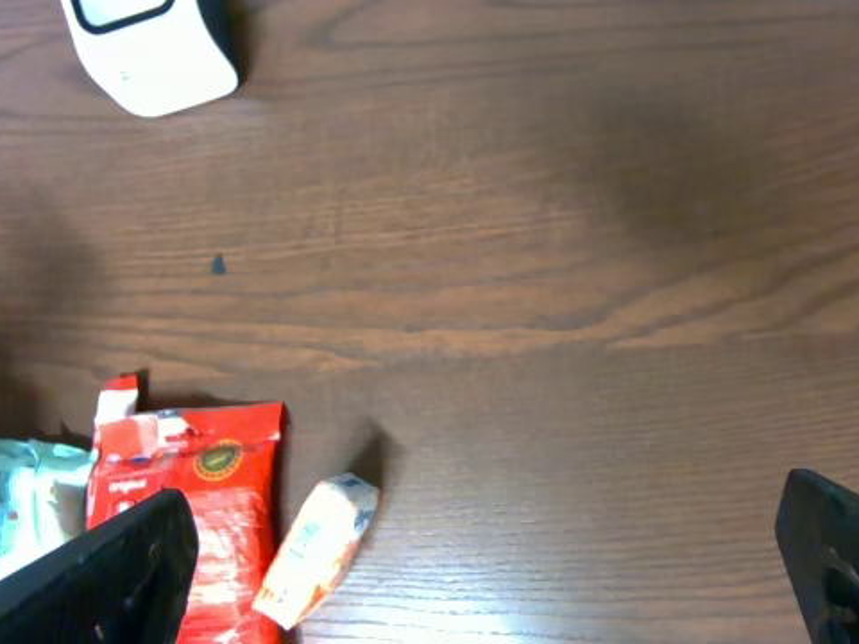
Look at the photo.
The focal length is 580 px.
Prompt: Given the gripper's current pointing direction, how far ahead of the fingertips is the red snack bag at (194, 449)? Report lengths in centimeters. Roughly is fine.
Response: 21 cm

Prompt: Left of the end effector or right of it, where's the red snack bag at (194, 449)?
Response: Left

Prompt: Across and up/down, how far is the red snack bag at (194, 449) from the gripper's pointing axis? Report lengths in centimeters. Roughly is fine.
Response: 17 cm to the left, 15 cm down

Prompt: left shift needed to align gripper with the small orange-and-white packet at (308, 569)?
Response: Yes

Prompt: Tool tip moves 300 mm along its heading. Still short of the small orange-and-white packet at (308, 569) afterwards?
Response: No

